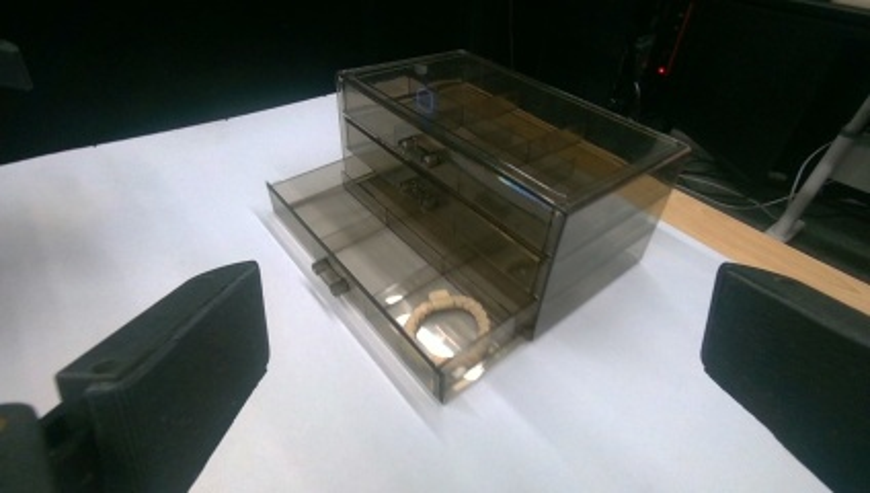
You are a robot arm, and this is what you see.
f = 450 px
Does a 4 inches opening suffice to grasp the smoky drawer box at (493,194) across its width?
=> no
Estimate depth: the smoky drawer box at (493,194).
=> about 263 millimetres
